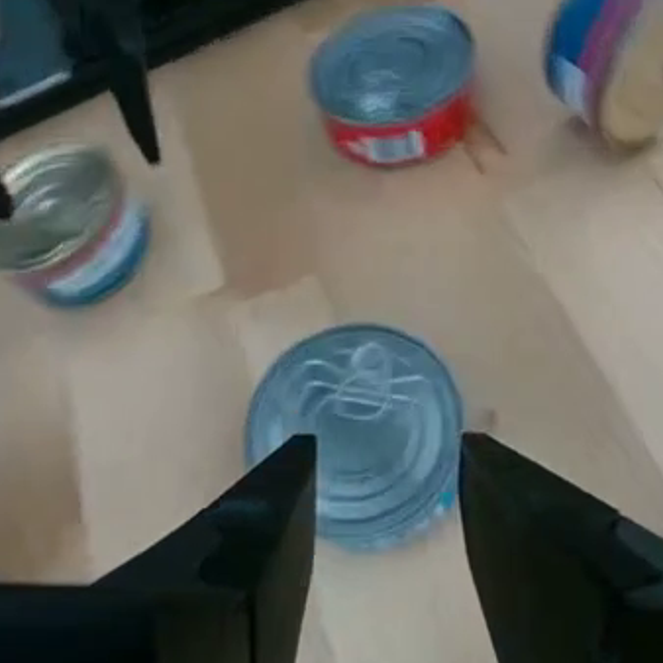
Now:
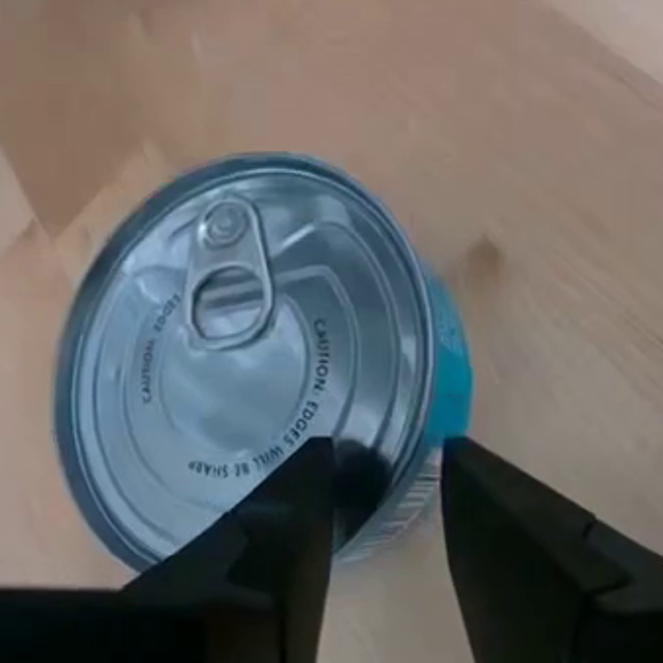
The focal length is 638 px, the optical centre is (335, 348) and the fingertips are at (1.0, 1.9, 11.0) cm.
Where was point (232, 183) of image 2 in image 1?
[378, 338]
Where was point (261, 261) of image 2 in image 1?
[387, 383]
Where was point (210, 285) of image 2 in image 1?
[353, 385]
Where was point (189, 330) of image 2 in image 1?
[336, 403]
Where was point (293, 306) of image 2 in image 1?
[398, 411]
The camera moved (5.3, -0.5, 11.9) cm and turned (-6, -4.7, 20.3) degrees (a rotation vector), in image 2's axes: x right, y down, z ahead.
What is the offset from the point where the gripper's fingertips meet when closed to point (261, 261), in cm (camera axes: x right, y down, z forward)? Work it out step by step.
Match in image 1: (387, 383)
Lens distortion: small
With the camera's turn undone = (387, 383) rotated by (6, 4.7, -20.3) degrees = (436, 288)
Parallax in x = 436 − 261 = 175 px
Pixels from centre = 436 − 335 = 101 px
Depth = (focal length × move right − pixels from centre × move ahead) / parallax = (638 × 5.3 − 101 × 11.9) / 175 = (3381.4 − 1201.9) / 175 = 2179.5 / 175 = 12.5 cm
Right of the camera = (x − centre x) × depth / focal length = (261 − 335) × 12.5 / 638 = -1.4 cm
Down from the camera = (y − centre y) × depth / focal length = (261 − 348) × 12.5 / 638 = -1.7 cm
From the fingertips = (right, down, depth) − fingertips = (-1.4, -1.7, 12.5) − (1.0, 1.9, 11.0) = (-2.4, -3.6, 1.5) cm
Is that point where the fingertips would close? no
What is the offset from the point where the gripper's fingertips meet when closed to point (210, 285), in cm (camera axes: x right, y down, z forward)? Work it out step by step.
Match in image 1: (353, 385)
Lens distortion: small
With the camera's turn undone = (353, 385) rotated by (6, 4.7, -20.3) degrees = (405, 302)
Parallax in x = 405 − 210 = 195 px
Pixels from centre = 405 − 335 = 70 px
Depth = (focal length × move right − pixels from centre × move ahead) / parallax = (638 × 5.3 − 70 × 11.9) / 195 = (3381.4 − 833) / 195 = 2548.4 / 195 = 13.1 cm
Right of the camera = (x − centre x) × depth / focal length = (210 − 335) × 13.1 / 638 = -2.6 cm
Down from the camera = (y − centre y) × depth / focal length = (285 − 348) × 13.1 / 638 = -1.3 cm
From the fingertips = (right, down, depth) − fingertips = (-2.6, -1.3, 13.1) − (1.0, 1.9, 11.0) = (-3.6, -3.2, 2.1) cm
Is that point where the fingertips would close? no
